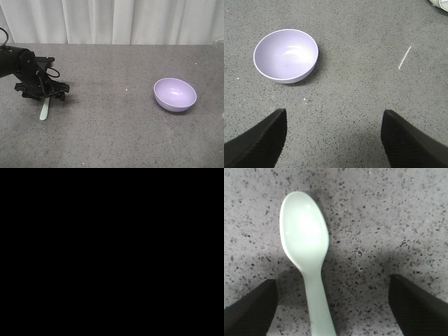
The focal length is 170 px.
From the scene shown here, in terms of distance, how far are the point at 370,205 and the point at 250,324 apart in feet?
0.353

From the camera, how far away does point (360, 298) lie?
13.2cm

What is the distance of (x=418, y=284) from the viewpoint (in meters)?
0.133

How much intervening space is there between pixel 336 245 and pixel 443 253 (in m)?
0.082

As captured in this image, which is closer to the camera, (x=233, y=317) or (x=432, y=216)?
(x=233, y=317)

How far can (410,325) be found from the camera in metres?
0.084

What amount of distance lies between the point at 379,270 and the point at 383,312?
3.1 centimetres

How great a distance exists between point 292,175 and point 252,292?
0.284 ft

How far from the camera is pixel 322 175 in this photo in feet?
0.428

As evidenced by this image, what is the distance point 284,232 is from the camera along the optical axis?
0.393ft

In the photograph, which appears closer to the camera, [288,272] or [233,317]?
[233,317]

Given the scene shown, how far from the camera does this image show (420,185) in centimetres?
13.3

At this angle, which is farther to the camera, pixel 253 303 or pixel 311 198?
pixel 311 198

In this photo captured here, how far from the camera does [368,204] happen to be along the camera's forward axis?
0.132 meters

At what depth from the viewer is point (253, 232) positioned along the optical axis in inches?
5.07

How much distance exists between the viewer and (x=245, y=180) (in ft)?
0.422

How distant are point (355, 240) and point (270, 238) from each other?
0.064 meters

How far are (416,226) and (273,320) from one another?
11.8 centimetres

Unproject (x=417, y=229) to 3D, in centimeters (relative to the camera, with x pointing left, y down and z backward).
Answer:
(-6.5, -1.1, -13.3)

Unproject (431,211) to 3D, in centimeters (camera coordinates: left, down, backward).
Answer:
(-7.6, -2.6, -13.3)

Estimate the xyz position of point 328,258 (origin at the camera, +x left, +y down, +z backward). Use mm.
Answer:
(3, 11, -131)
